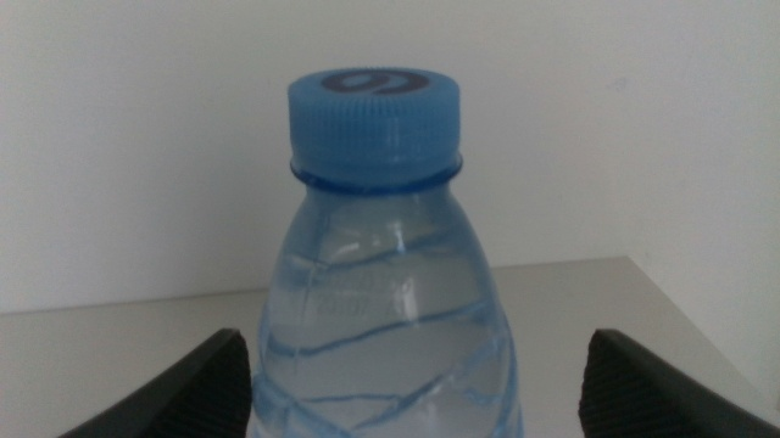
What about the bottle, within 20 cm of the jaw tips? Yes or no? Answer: yes
